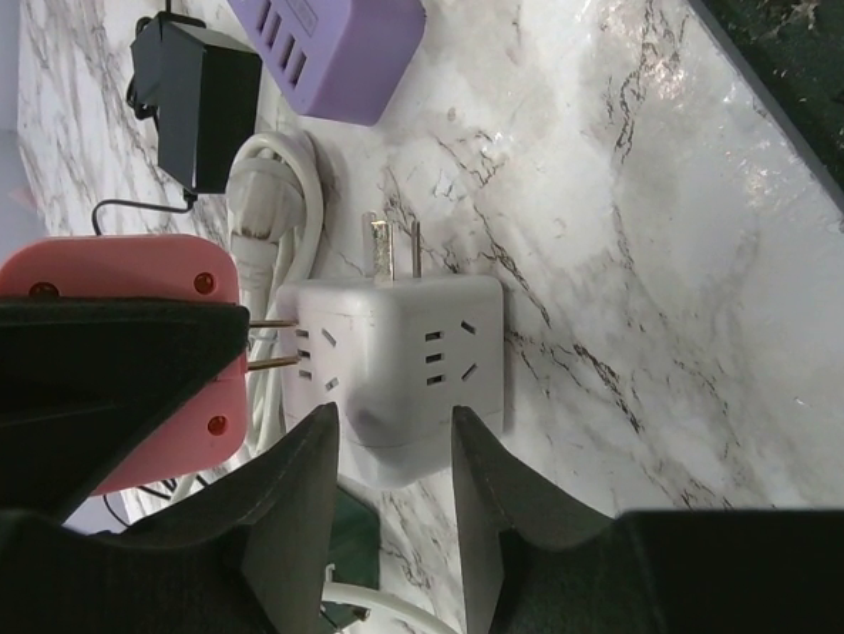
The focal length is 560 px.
1. A scan reads the image's pixels row by row starting from the bottom. Which does it reach first, the white cube-shaped socket adapter or the purple power strip?
The white cube-shaped socket adapter
2. If the image is covered over from the top downward, is the purple power strip hidden before the white cube-shaped socket adapter?
Yes
